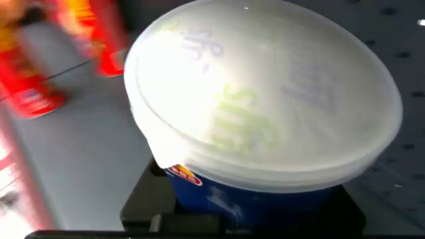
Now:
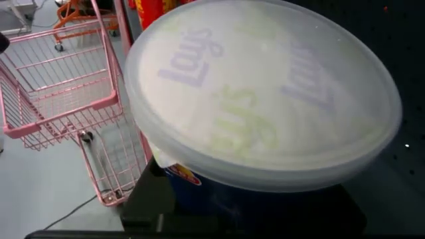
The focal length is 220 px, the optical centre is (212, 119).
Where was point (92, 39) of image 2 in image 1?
out of view
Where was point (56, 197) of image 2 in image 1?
out of view
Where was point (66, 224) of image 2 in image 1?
out of view
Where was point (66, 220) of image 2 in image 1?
out of view
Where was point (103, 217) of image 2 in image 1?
out of view
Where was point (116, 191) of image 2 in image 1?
out of view
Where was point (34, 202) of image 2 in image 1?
out of view
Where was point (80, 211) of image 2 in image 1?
out of view
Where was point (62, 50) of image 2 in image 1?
out of view
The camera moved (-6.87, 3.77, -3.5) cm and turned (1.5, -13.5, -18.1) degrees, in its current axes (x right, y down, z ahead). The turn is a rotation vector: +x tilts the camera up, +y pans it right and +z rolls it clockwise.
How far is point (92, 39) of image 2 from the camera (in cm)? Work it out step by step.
In image 1: out of view, so can't triangulate
Estimated depth ≈ 223.7 cm
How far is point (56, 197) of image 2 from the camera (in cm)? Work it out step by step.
In image 1: out of view, so can't triangulate
Estimated depth ≈ 121.7 cm
